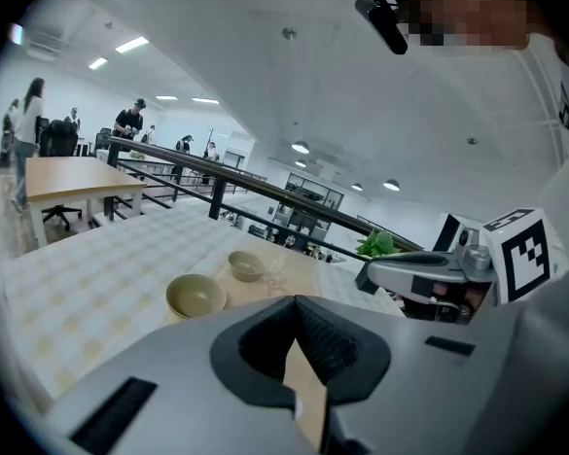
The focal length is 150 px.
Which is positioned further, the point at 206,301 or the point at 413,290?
the point at 206,301

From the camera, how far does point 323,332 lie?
0.071 m

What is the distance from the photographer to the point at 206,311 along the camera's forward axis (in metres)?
0.267

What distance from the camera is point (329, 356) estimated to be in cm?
6.4

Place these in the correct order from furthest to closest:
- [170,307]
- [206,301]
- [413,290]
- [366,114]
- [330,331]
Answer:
[366,114], [206,301], [170,307], [413,290], [330,331]

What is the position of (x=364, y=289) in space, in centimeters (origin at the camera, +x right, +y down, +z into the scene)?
(32.6, 25.8, 53.3)

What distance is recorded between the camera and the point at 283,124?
422.4cm

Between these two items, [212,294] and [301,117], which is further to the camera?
[301,117]

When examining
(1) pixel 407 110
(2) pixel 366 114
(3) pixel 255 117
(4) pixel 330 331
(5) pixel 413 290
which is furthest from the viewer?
(3) pixel 255 117

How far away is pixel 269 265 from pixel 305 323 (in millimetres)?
425

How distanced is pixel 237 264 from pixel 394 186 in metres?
5.112

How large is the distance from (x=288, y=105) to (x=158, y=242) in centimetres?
438.8

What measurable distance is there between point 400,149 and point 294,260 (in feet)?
14.928

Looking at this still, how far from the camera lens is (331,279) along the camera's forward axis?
1.783 feet

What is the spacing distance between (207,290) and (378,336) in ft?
1.122

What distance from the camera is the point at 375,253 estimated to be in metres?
0.513

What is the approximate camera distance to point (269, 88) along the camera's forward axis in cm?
264.2

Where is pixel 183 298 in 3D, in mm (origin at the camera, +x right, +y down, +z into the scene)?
(-215, 151, 263)

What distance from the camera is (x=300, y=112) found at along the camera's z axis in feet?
11.241

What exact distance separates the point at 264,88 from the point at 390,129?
10.288 ft

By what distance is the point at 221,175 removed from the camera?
89.0cm

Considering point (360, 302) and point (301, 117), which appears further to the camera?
point (301, 117)

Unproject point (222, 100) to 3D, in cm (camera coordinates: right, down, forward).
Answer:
(-130.6, -256.9, 232.1)
